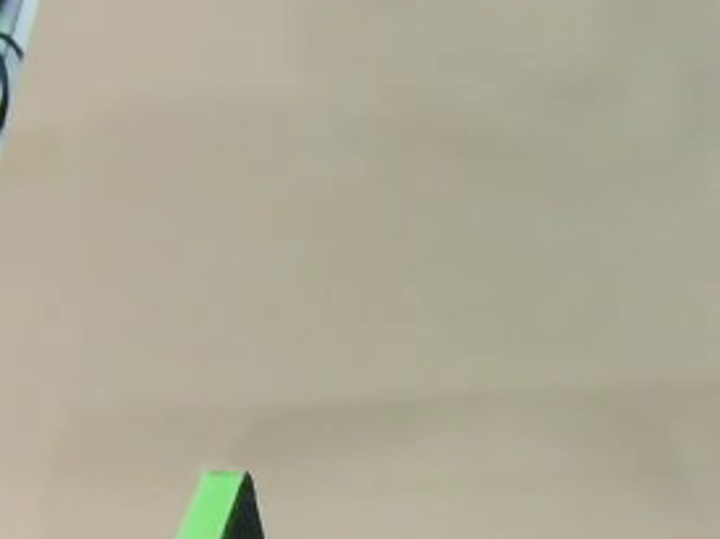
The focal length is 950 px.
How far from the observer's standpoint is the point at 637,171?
21.46 inches

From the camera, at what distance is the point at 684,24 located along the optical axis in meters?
0.586

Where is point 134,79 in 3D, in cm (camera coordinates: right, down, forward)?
(-15.5, -12.7, 63.2)

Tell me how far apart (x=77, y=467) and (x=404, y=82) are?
0.307 m

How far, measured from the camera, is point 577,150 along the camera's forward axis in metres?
0.558

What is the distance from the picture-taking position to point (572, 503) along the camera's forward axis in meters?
0.471

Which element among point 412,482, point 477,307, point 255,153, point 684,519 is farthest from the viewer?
point 255,153

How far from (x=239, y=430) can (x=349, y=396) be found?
0.208 feet

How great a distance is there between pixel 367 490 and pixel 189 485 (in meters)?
0.098

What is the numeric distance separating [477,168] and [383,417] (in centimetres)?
16.0

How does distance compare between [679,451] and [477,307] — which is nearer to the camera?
[679,451]

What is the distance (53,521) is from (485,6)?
420mm

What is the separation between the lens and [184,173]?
1.943 ft

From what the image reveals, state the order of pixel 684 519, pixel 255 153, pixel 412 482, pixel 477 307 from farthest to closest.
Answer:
pixel 255 153 → pixel 477 307 → pixel 412 482 → pixel 684 519

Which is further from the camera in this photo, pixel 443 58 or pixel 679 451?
pixel 443 58

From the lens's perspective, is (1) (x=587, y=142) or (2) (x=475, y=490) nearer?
(2) (x=475, y=490)

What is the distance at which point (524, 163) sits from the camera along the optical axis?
559mm

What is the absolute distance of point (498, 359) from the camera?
1.676 feet

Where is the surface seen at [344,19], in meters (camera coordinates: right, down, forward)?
(-0.013, -0.167, 0.626)

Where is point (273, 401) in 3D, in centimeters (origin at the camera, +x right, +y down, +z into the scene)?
(-4.8, 7.2, 52.0)

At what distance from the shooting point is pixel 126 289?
0.564 m

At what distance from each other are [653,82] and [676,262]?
4.96 inches

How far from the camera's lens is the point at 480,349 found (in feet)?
1.688
